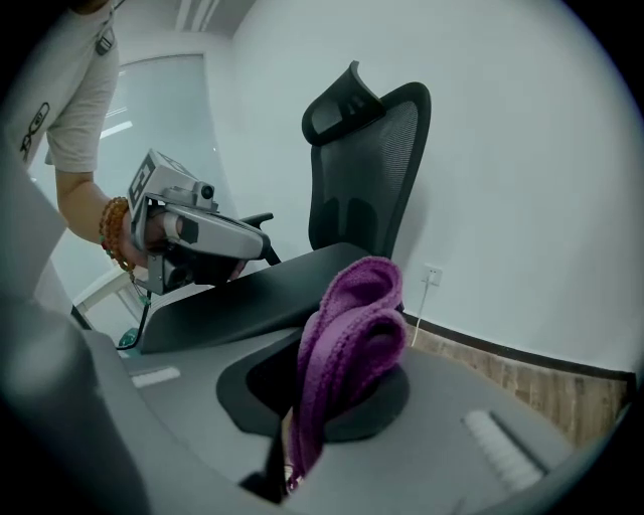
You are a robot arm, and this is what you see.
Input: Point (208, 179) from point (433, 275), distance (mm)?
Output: 1662 millimeters
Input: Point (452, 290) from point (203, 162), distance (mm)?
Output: 1857 millimeters
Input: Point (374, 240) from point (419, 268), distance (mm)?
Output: 405 millimeters
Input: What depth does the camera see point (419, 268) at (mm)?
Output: 631 millimeters
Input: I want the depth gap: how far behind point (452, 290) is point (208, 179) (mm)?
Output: 457 millimeters
